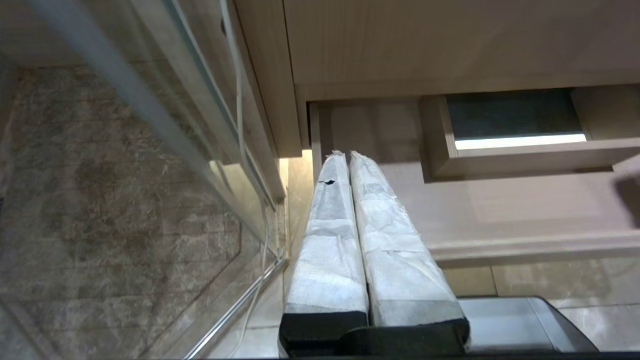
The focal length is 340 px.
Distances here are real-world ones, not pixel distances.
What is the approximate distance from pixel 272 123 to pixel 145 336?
0.628 meters

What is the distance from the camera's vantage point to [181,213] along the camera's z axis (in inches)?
37.61

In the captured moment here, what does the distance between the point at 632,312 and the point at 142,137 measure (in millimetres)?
1484

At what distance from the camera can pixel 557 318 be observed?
679 millimetres

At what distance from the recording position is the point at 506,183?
2.509ft

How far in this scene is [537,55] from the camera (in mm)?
557

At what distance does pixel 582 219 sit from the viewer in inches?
29.25

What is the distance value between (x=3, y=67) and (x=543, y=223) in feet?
5.184

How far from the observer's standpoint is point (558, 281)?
3.098 ft

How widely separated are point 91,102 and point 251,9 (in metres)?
0.921

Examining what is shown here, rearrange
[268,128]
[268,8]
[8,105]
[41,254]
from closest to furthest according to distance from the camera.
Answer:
[268,8] < [268,128] < [41,254] < [8,105]

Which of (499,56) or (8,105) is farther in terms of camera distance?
(8,105)

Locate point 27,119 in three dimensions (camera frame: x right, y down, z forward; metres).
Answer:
(-0.931, -0.194, 1.056)

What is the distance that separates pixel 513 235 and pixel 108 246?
3.332 feet

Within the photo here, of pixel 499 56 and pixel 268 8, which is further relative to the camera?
pixel 499 56

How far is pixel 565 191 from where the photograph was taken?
2.506ft

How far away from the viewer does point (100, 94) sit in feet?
3.551

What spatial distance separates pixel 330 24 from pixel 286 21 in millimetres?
59

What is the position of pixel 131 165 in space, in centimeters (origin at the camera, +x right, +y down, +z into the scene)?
(-57.0, -4.3, 100.4)

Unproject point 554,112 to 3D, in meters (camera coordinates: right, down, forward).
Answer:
(0.600, -0.173, 0.873)

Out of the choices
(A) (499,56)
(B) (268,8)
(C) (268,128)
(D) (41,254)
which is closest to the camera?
(B) (268,8)

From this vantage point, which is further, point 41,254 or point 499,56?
point 41,254

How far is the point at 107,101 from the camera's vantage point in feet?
3.522
